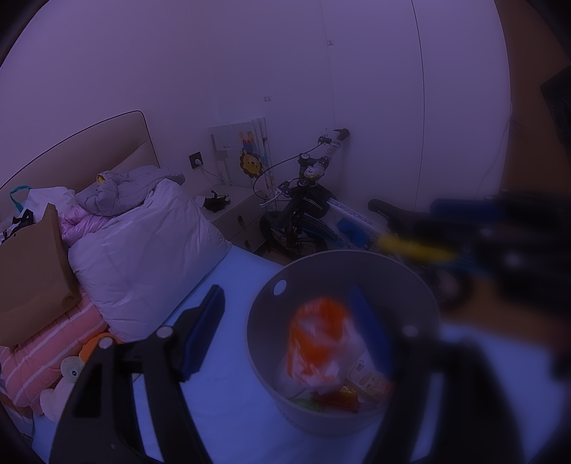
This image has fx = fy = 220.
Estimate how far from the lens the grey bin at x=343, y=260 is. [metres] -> ~0.309 m
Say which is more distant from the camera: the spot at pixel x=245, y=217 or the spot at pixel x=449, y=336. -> the spot at pixel x=245, y=217
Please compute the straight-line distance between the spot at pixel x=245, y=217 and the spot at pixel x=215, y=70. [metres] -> ~0.973 m
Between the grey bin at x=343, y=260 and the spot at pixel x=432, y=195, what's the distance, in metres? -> ~0.797 m
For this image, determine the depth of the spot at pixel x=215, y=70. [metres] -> ~1.065 m
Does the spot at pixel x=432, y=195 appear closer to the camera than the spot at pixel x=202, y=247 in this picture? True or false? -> false
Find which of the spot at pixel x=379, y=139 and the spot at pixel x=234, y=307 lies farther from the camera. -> the spot at pixel x=379, y=139
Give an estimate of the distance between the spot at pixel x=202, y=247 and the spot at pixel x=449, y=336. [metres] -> ~0.747 m
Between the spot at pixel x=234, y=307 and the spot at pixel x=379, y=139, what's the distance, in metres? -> ~0.854 m
